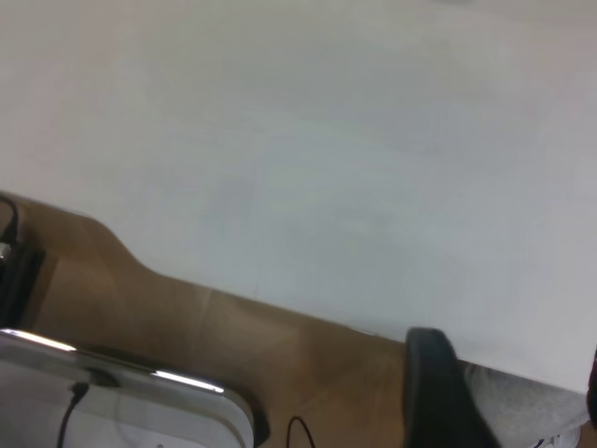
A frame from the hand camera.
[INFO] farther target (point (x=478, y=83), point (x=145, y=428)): Point (x=145, y=428)
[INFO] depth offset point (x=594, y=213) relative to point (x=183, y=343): -0.75 m
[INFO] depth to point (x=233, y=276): 0.38 m
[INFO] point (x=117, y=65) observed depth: 0.40 m
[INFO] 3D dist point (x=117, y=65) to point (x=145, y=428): 0.70 m
